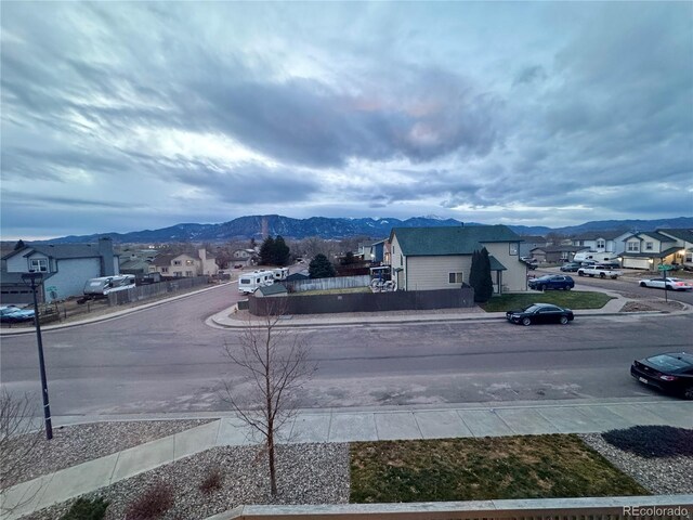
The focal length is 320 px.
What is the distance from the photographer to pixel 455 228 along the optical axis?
3231 centimetres

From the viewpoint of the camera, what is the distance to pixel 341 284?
133ft

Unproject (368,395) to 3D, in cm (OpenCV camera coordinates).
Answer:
(76, 465, 1103)

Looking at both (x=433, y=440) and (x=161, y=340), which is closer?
(x=433, y=440)

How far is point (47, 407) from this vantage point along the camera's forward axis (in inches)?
358

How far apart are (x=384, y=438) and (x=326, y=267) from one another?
37186 mm

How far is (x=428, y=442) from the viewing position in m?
7.92

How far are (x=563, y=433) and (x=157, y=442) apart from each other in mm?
10536

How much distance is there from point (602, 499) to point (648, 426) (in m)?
5.90

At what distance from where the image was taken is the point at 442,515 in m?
4.40

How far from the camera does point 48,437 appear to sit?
9016 mm

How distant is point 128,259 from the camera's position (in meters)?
63.9

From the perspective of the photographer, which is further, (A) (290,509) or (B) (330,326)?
(B) (330,326)

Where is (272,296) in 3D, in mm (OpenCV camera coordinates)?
(-6419, 3139, 27891)

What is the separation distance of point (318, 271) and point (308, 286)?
239 inches

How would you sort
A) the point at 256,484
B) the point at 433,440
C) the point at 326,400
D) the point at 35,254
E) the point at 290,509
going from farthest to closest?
1. the point at 35,254
2. the point at 326,400
3. the point at 433,440
4. the point at 256,484
5. the point at 290,509

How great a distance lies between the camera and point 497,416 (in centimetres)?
918

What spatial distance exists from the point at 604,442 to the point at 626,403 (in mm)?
3162

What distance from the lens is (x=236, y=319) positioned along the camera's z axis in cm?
2477

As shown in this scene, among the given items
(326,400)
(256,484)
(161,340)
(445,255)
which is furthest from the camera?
(445,255)

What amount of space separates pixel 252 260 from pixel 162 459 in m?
74.6

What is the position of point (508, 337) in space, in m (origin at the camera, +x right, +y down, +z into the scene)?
(8.86, 4.24, 17.64)

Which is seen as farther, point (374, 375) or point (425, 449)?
point (374, 375)
